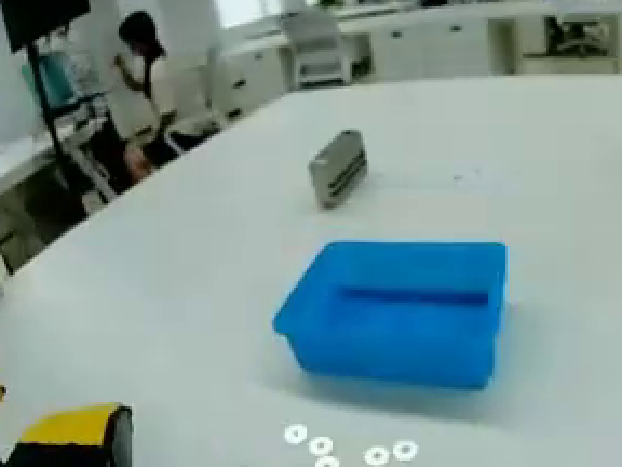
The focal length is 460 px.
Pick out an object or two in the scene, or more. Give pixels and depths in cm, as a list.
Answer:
- blue container (396, 310): 38.9 cm

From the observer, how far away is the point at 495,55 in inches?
94.94

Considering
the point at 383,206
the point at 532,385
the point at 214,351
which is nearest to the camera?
the point at 532,385

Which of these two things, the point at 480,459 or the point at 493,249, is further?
the point at 493,249

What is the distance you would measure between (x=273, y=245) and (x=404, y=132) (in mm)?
341

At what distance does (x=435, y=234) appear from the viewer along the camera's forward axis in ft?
1.550

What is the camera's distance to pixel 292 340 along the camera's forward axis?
1.136ft

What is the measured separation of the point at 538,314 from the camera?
0.334 metres

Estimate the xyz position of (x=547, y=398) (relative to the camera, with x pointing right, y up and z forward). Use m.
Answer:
(0.155, -0.117, 0.267)

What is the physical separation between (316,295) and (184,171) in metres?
0.550

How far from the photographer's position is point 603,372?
0.264 meters

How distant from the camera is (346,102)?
3.313 ft

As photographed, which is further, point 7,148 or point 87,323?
point 7,148

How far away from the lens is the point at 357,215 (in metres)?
0.552

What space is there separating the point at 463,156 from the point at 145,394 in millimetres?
505

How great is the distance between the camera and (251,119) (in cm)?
106.7

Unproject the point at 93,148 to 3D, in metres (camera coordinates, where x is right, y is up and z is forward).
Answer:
(-1.169, 0.419, 2.217)

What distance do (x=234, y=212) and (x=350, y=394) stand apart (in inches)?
14.97
